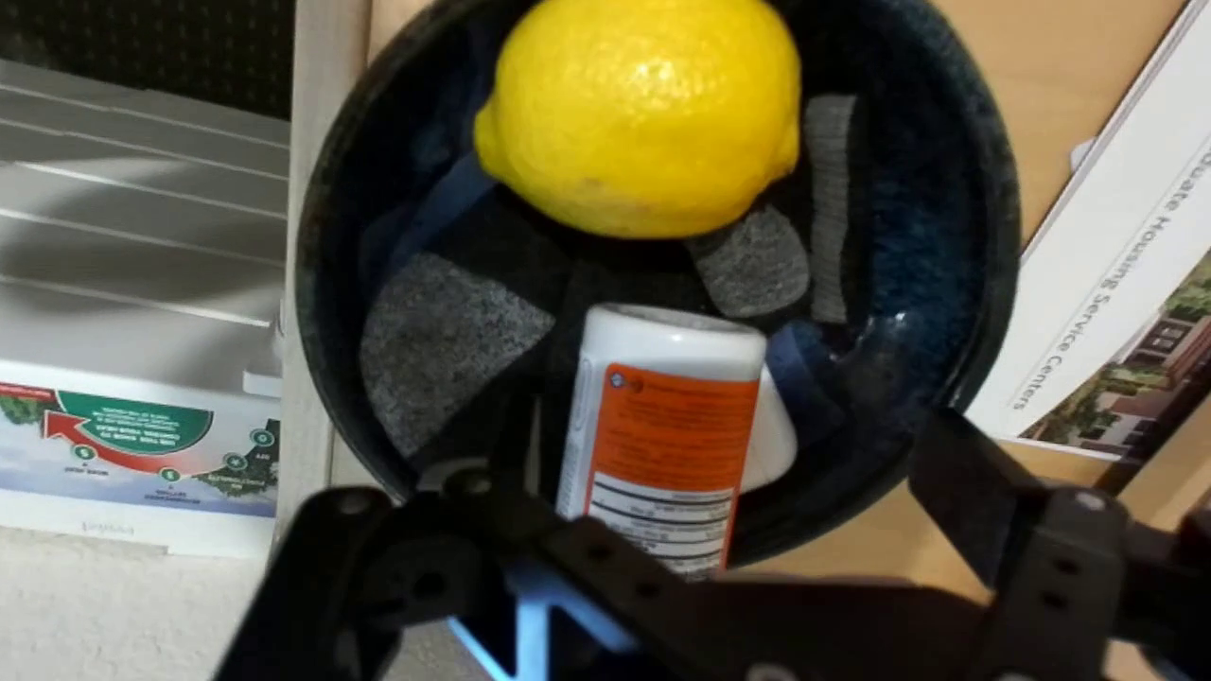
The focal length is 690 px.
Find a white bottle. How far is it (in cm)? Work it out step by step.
Pixel: (675, 427)
Edges: (569, 420), (746, 455)
Span in pixels = sqrt((746 - 569)^2 + (455 - 420)^2) = 180 px
Real span ≈ 5.3 cm
Distance = focal length * real span / span in pixels = 690 * 5.3 / 180 = 20.3 cm
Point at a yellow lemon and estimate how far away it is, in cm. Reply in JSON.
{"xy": [649, 124], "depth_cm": 14.2}
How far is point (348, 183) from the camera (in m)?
0.17
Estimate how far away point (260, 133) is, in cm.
67.5
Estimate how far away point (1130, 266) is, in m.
0.25
